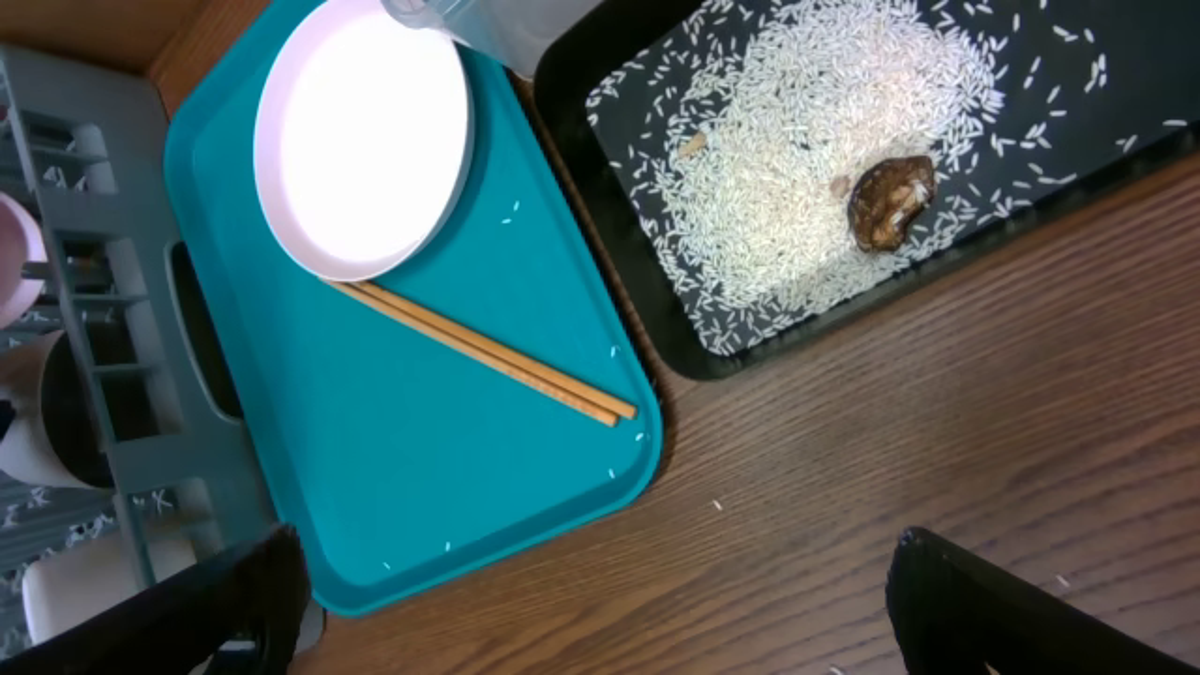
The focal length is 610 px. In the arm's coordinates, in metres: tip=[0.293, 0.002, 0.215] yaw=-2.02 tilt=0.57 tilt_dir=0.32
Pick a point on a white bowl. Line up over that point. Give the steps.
White bowl: pixel (364, 128)
Going straight down, the gripper lands at: (784, 393)
Gap right in the picture ≈ -0.273 m
Gap up in the picture ≈ 0.163 m
Picture right, in the arm's axes = (cos(yaw), sin(yaw)) = (cos(-2.02), sin(-2.02)) = (-0.434, -0.901)
Picture up, in the arm's axes = (-sin(yaw), cos(yaw)) = (0.901, -0.434)
Move = gap right × picture right + gap up × picture up = -0.273 × (-0.434, -0.901) + 0.163 × (0.901, -0.434) = (0.265, 0.175) m
Goal = tip + move = (0.293, 0.002) + (0.265, 0.175) = (0.558, 0.177) m
Distance to move = √(0.265² + 0.175²) = 0.318 m
Already lined up (within 0.02 m)? 0.318 ≥ 0.02, so no
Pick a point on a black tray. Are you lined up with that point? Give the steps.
Black tray: pixel (1148, 30)
Going straight down, the gripper lands at: (784, 393)
Gap right in the picture ≈ 0.134 m
Gap up in the picture ≈ 0.149 m
Picture right, in the arm's axes = (cos(yaw), sin(yaw)) = (cos(-2.02), sin(-2.02)) = (-0.434, -0.901)
Picture up, in the arm's axes = (-sin(yaw), cos(yaw)) = (0.901, -0.434)
Move = gap right × picture right + gap up × picture up = 0.134 × (-0.434, -0.901) + 0.149 × (0.901, -0.434) = (0.076, -0.185) m
Goal = tip + move = (0.293, 0.002) + (0.076, -0.185) = (0.369, -0.183) m
Distance to move = √(0.076² + (-0.185)²) = 0.200 m
Lined up (within 0.02 m)? 0.200 ≥ 0.02, so no
